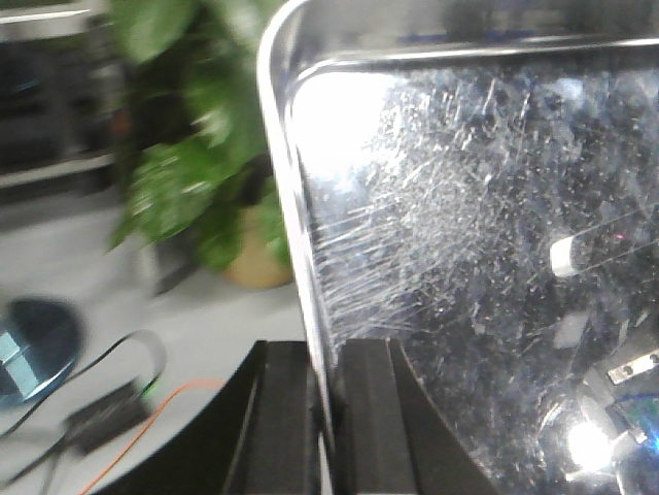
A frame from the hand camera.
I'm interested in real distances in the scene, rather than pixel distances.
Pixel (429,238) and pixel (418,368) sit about two inches from each other.
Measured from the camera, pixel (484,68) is seven inches away.
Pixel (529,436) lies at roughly seven inches from the camera.
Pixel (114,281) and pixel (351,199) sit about fifty-five inches from each other.
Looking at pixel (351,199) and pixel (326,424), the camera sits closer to pixel (326,424).
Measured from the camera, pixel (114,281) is fifty-six inches away.
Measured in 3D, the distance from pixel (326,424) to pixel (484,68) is five inches.
